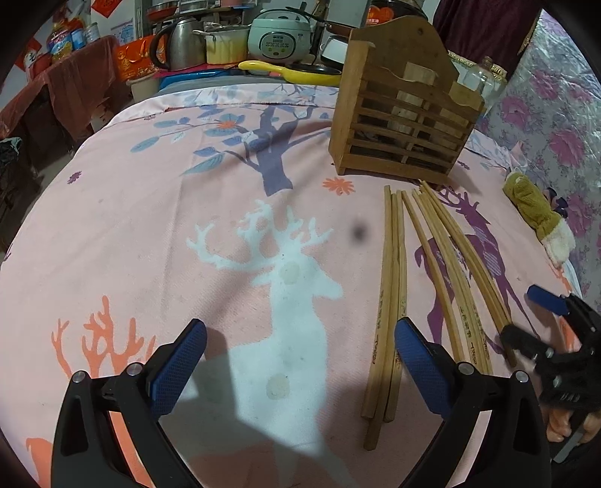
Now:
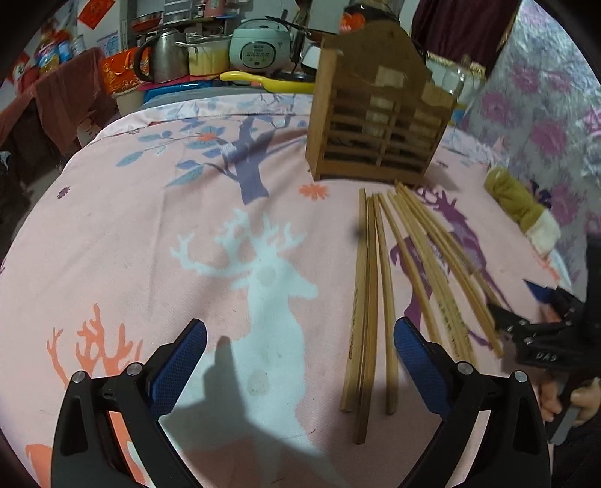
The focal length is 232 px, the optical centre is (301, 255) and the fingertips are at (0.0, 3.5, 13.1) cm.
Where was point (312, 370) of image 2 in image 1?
[334, 375]
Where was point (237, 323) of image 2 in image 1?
[258, 322]
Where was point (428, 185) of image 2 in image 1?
[451, 186]
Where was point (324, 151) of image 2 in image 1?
[351, 145]
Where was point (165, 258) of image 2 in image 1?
[181, 249]
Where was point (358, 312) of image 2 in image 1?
[383, 314]
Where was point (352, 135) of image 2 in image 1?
[379, 130]
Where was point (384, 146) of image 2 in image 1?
[411, 144]
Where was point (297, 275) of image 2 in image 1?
[322, 273]
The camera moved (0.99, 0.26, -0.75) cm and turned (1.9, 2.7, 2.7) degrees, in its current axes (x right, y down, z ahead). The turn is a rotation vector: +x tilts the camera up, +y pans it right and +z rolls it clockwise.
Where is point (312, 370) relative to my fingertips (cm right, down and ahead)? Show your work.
In image 1: (334, 375)
Lens distortion: too large to triangulate
Depth by eye ~ 12.0 cm
Right of the camera ~ 0.6 cm
Down from the camera ~ 6.5 cm
From the fingertips = (right, down, depth) - fingertips = (0.6, 6.5, 12.0) - (0.0, 3.5, 13.1) = (0.6, 3.0, -1.1) cm
Is that point where the fingertips would close? no
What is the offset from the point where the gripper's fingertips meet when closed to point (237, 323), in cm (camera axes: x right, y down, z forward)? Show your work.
In image 1: (258, 322)
Lens distortion: too large to triangulate
Depth by eye ~ 13.0 cm
Right of the camera ~ -3.8 cm
Down from the camera ~ 4.0 cm
From the fingertips = (right, down, depth) - fingertips = (-3.8, 4.0, 13.0) - (0.0, 3.5, 13.1) = (-3.8, 0.5, -0.1) cm
Is that point where the fingertips would close? maybe
